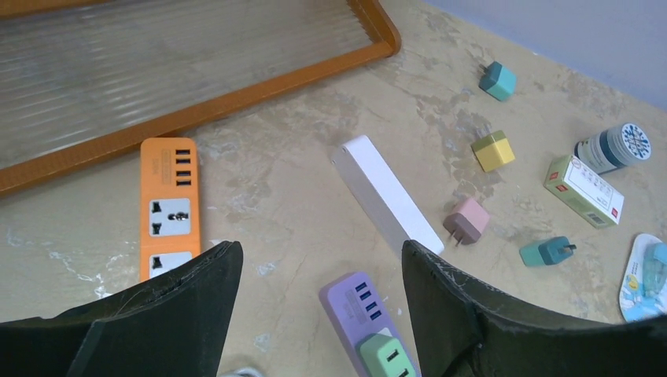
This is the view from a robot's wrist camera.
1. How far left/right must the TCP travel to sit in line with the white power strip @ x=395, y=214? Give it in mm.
Approximately 67 mm to the right.
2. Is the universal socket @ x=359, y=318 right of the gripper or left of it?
Right for the universal socket @ x=359, y=318.
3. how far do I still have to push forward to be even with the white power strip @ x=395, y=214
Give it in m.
The white power strip @ x=395, y=214: 0.140 m.
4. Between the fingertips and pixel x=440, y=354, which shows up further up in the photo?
In the photo, the fingertips appear further up.
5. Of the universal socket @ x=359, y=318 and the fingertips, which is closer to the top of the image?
The fingertips are nearer the top of the image than the universal socket @ x=359, y=318.
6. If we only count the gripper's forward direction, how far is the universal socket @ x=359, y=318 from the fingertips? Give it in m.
0.049 m ahead.
